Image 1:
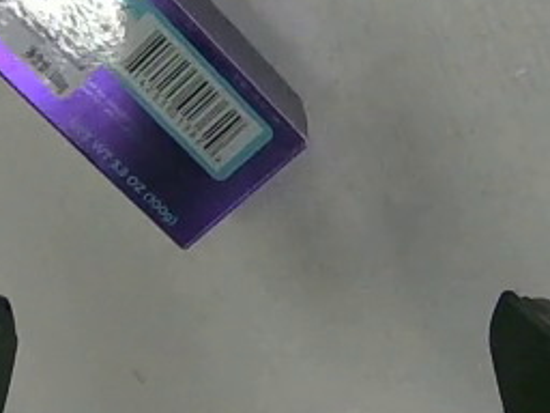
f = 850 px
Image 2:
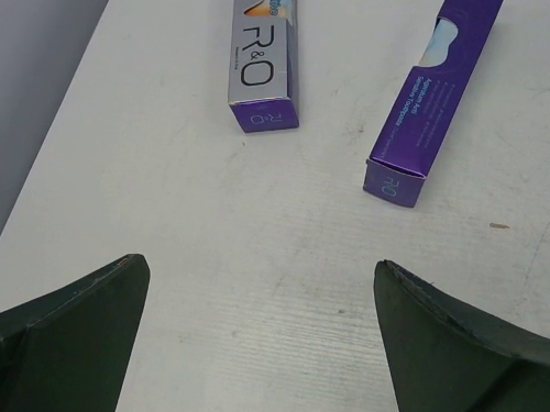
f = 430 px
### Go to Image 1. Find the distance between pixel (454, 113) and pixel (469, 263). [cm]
5.3 centimetres

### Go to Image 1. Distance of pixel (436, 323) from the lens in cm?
29.3 centimetres

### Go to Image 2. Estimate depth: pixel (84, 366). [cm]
10.1 centimetres

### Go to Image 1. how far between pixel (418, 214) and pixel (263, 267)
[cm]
5.4 centimetres

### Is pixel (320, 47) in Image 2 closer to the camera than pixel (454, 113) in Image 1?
no

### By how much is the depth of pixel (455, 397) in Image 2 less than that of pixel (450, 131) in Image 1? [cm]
18.3 centimetres

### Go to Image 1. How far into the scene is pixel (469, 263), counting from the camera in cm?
28.4 centimetres

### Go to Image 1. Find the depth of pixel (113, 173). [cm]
22.8 centimetres

